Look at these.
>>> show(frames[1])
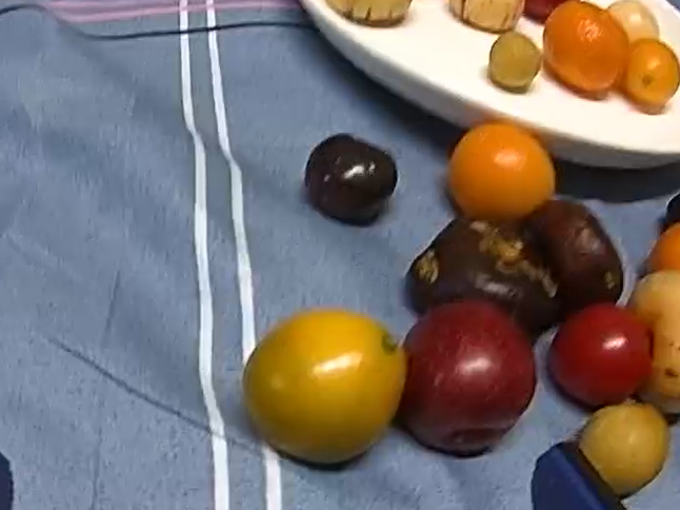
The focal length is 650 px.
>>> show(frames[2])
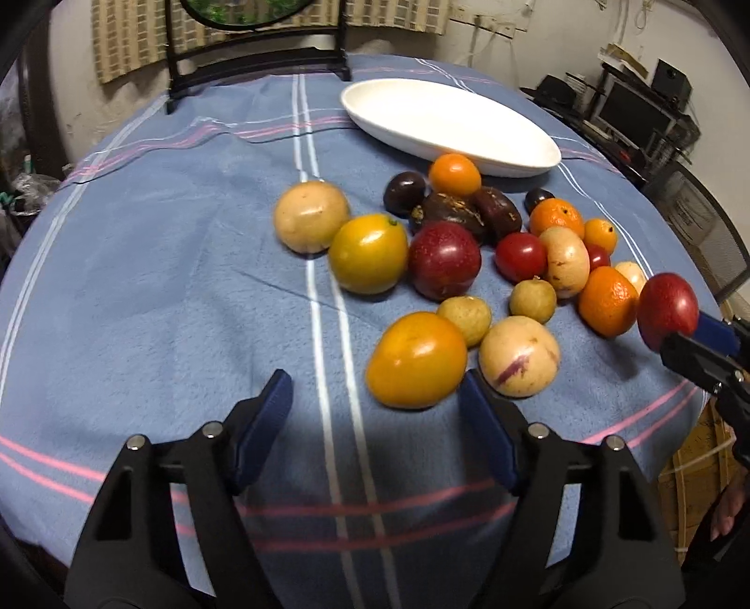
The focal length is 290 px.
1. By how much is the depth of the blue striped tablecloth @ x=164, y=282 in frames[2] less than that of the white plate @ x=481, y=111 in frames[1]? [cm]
8.8 centimetres
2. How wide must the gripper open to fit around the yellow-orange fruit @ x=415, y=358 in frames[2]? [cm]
3.5 centimetres
